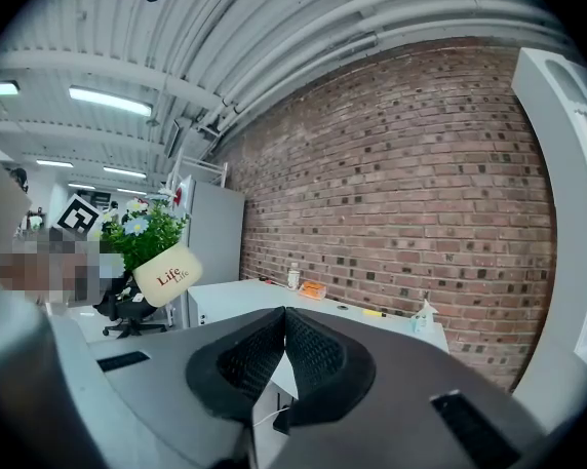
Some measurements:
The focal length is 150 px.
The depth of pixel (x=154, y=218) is 20.1 centimetres.
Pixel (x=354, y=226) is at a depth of 82.7 centimetres.
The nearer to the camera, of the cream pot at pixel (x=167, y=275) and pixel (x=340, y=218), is the cream pot at pixel (x=167, y=275).
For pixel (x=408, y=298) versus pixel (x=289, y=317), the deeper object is pixel (x=408, y=298).
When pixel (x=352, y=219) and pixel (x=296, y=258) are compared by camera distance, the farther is pixel (x=296, y=258).
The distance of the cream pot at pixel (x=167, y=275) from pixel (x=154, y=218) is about 9.7 centimetres.
